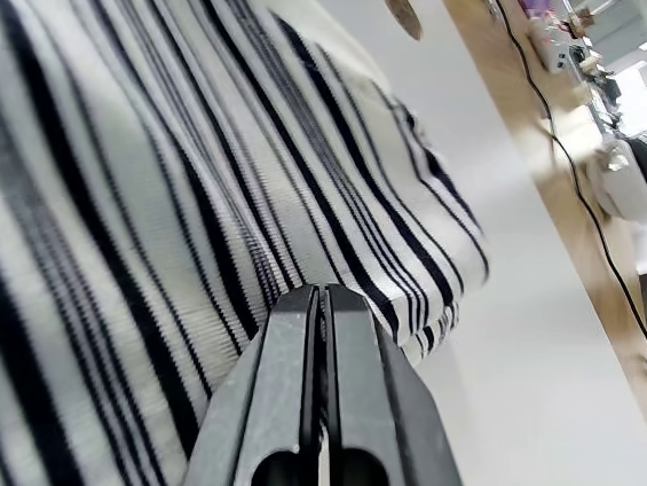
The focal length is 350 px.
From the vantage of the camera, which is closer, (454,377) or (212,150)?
(212,150)

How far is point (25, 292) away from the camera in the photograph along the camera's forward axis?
6.5cm

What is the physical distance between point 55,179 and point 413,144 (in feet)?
0.446

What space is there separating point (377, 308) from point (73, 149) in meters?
0.092

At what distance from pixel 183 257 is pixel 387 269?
0.233 feet

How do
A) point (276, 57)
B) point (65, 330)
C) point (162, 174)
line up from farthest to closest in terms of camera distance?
point (276, 57)
point (162, 174)
point (65, 330)

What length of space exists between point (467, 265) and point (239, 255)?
0.103m

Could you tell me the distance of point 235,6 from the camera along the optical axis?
13.1 centimetres

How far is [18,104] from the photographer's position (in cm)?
7.2

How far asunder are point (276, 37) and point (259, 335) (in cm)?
11.3

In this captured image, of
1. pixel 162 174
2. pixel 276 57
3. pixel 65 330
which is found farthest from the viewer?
pixel 276 57

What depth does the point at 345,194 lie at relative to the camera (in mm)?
134

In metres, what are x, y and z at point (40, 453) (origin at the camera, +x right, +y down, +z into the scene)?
(-0.050, 0.037, 0.059)

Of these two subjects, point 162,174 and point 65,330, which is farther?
point 162,174

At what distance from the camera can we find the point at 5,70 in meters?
0.072

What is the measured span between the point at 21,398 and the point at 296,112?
0.367ft

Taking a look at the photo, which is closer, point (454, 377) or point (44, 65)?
point (44, 65)

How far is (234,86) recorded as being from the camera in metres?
0.119

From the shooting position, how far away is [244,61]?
0.125 m

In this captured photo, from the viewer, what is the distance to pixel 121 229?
81 millimetres

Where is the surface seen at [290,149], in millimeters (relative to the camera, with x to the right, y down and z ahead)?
(-12, -32, 124)

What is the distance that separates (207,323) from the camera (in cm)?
8.5

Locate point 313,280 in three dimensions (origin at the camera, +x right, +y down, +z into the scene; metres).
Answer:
(-0.003, 0.012, 0.106)
